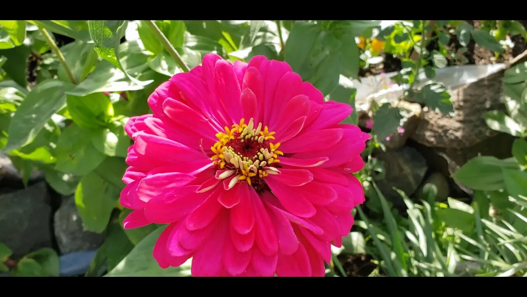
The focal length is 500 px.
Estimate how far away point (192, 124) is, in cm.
21.7
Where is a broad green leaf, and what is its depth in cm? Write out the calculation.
Position in the image: (147, 262)
Edges: (106, 274), (189, 261)
Size in the image = √((189 − 106)² + (274 − 261)²) = 84 px
Physical size ≈ 4.2 cm
Depth = focal length × physical size ÷ size in the image = 500 × 4.2 ÷ 84 = 25.0 cm
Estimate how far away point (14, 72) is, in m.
0.333
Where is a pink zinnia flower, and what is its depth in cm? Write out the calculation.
Position in the image: (243, 170)
Edges: (129, 149), (363, 195)
Size in the image = √((363 − 129)² + (195 − 149)²) = 238 px
Physical size ≈ 10.0 cm
Depth = focal length × physical size ÷ size in the image = 500 × 10.0 ÷ 238 = 21.0 cm
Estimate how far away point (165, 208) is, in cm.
19.7
